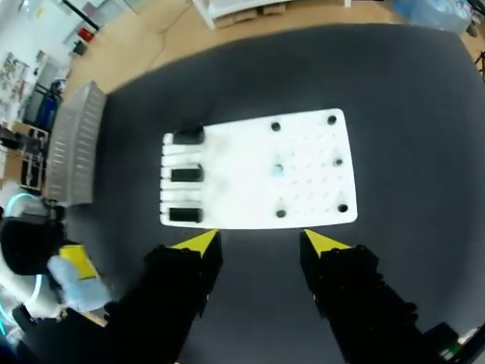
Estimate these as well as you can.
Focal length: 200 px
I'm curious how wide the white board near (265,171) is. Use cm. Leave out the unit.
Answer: 15.8
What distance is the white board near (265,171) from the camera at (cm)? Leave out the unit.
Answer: 27.9
